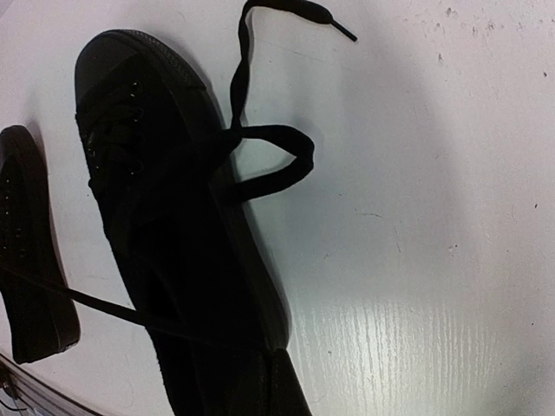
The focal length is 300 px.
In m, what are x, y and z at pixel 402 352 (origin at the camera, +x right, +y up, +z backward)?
(0.074, -0.080, -0.143)

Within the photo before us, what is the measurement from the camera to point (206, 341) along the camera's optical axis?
0.133 metres

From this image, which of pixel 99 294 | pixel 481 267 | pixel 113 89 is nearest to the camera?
pixel 481 267

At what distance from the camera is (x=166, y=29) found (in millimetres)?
189

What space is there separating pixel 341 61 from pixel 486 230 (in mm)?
119

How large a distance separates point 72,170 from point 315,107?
8.73 inches

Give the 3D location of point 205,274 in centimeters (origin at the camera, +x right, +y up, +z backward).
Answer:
(-3.2, -3.1, -13.8)

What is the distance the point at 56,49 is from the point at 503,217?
16.99 inches

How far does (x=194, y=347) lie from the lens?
13.4cm

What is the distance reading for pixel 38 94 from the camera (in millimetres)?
261

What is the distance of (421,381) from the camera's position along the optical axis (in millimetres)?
139

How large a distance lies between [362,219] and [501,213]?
0.077 metres

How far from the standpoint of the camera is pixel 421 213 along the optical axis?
139mm

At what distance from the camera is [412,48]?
13.4 centimetres

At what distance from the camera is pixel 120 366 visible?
22.4 cm

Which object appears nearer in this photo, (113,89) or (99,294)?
(113,89)

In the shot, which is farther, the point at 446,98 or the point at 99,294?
the point at 99,294

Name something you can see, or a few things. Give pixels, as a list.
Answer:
- taut lace (87, 302)
